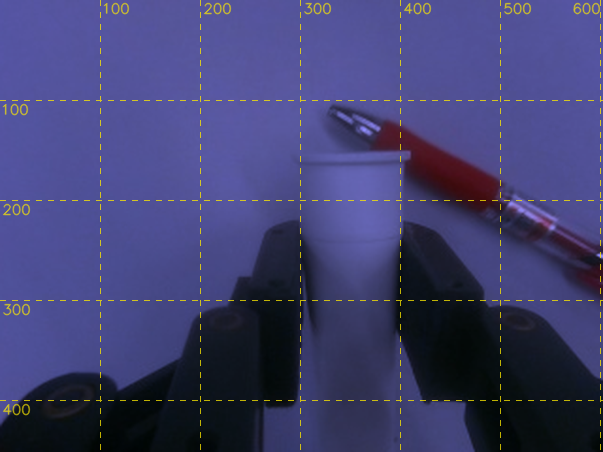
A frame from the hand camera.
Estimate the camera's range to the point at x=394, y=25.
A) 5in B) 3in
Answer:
A
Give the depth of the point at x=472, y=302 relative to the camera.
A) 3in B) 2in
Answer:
A
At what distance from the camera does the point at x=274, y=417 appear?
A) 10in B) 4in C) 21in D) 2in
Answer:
B
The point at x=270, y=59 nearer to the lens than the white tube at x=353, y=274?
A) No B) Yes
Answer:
A
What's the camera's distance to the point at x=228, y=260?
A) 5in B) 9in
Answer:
A
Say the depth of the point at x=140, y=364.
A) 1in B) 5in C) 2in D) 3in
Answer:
B
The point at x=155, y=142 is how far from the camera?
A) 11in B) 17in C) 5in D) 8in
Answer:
C
